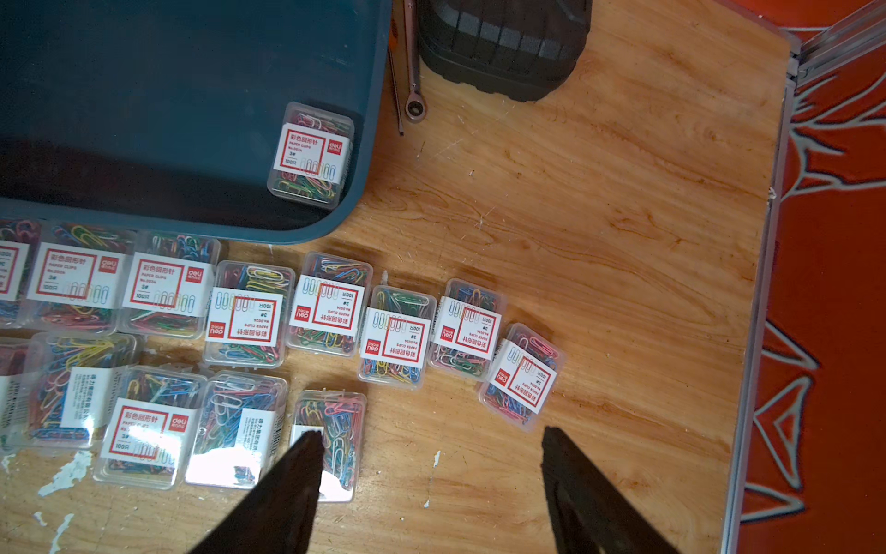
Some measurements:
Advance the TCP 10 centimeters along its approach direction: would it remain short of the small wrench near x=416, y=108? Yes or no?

Yes.

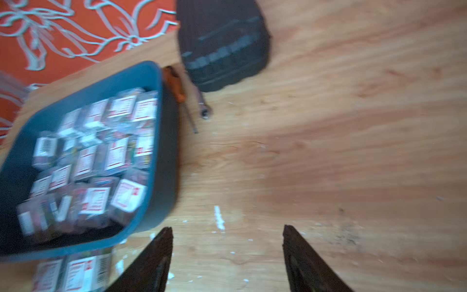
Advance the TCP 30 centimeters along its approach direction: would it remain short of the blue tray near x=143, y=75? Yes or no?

No.

